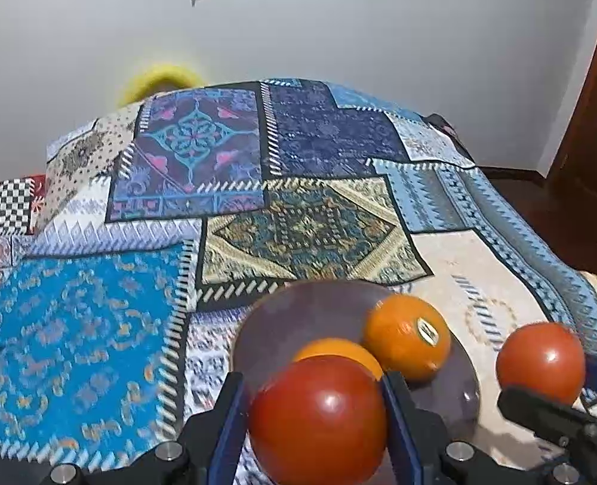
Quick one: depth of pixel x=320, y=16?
117.5 cm
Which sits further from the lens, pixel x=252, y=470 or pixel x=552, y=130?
Pixel x=552, y=130
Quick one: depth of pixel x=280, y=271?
35.3 cm
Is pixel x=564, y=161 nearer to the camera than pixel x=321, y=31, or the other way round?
Pixel x=321, y=31
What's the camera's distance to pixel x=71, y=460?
17.8 cm
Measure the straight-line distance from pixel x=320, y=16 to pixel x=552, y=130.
159.6 cm
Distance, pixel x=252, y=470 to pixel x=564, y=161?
234.1 cm
